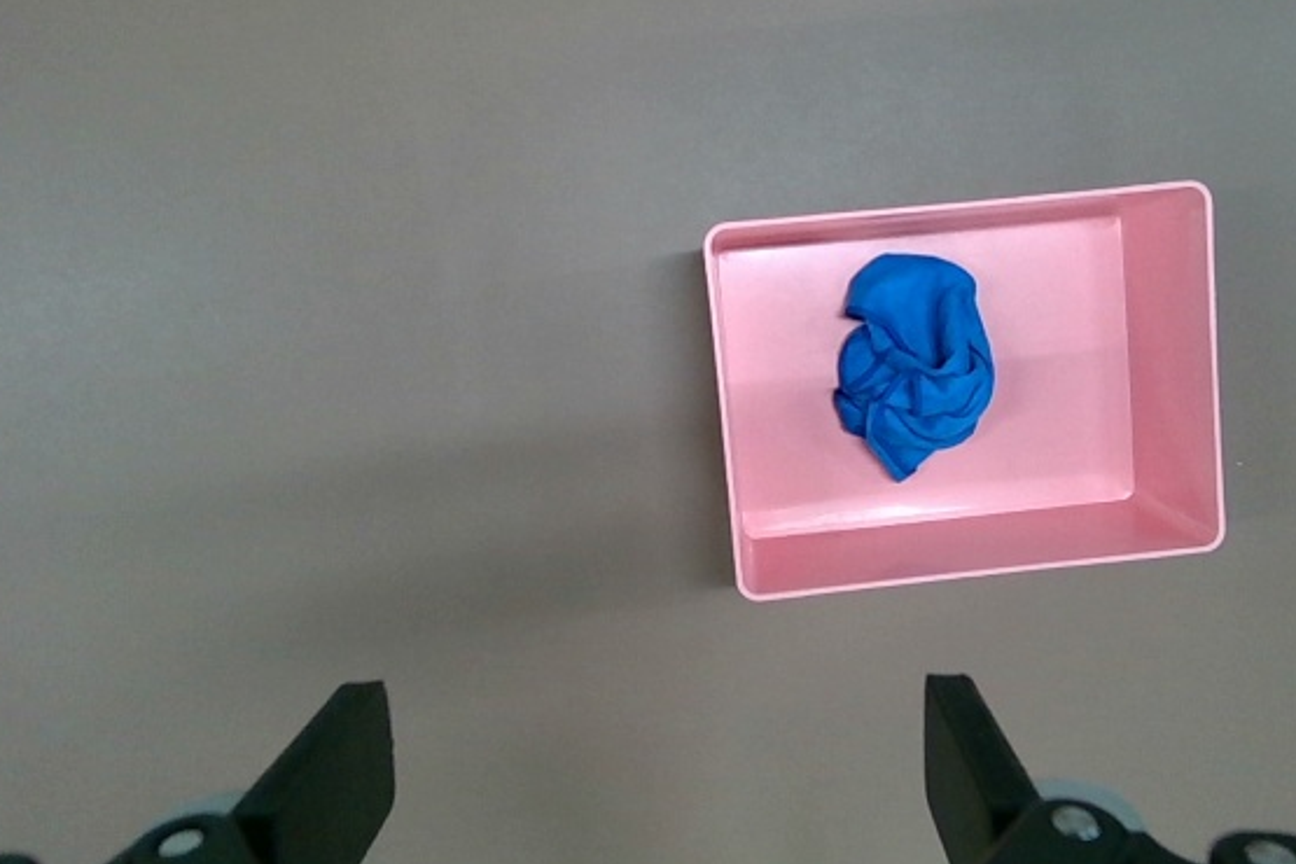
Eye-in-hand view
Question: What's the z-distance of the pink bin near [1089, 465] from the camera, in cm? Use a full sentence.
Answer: The pink bin near [1089, 465] appears at a camera distance of 67.3 cm.

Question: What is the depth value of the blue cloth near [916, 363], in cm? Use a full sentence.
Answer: The blue cloth near [916, 363] lies at roughly 62.4 cm from the camera.

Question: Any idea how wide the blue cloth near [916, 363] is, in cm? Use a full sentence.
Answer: The blue cloth near [916, 363] is roughly 10.8 cm across.

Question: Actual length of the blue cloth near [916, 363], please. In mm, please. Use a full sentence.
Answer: From one end to the other, the blue cloth near [916, 363] is roughly 159 mm.

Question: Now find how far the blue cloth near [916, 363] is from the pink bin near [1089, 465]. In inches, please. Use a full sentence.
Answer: The vector from the pink bin near [1089, 465] to the blue cloth near [916, 363] has a length of 6.6 in.

